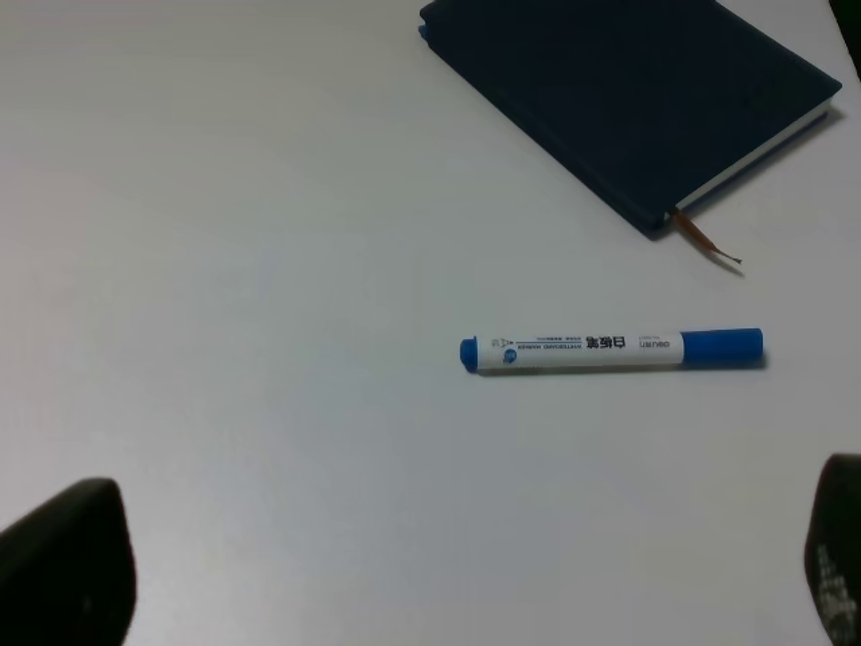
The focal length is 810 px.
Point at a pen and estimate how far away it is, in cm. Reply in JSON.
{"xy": [716, 349], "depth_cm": 38.6}
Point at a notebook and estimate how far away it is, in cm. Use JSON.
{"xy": [655, 100], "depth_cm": 47.1}
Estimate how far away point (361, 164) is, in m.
0.466
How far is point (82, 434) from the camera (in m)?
0.375
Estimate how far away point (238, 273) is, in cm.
42.4
